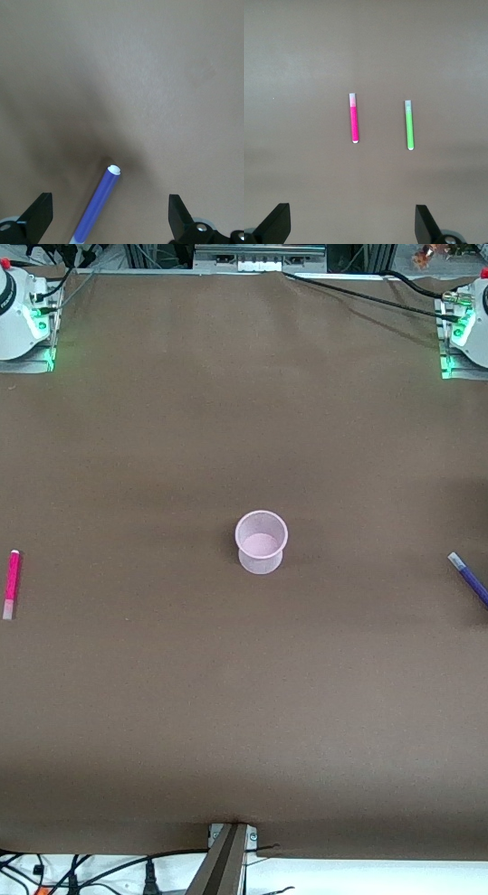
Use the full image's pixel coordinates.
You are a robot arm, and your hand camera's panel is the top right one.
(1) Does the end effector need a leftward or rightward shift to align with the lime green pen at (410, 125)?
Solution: Should be right.
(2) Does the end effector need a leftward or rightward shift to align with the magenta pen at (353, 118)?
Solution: Should be left.
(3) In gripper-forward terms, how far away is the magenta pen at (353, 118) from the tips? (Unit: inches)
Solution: 16.5 in in the pointing direction.
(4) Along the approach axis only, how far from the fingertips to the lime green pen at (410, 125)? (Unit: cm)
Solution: About 41.0 cm along the axis.
